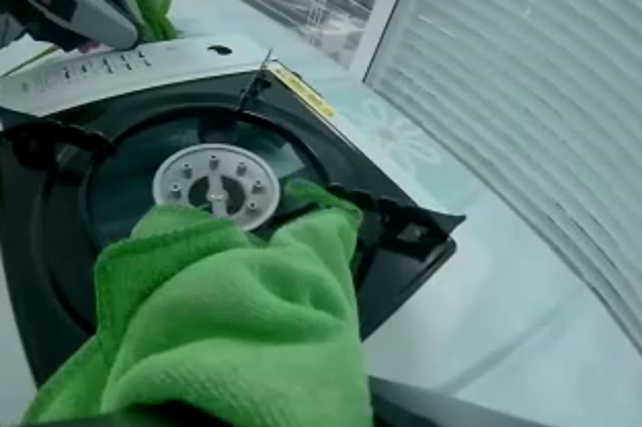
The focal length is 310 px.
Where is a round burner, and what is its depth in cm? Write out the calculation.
Pixel: (216, 183)
Edges: (160, 164), (280, 200)
Size in pixels = √((280 − 160)² + (200 − 164)²) = 125 px
Real size ≈ 7.0 cm
Distance from the camera = focal length × real size / size in pixels = 310 × 7.0 / 125 = 17.4 cm
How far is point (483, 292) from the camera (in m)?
0.279
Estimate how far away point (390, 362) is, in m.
0.212
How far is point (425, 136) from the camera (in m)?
0.431
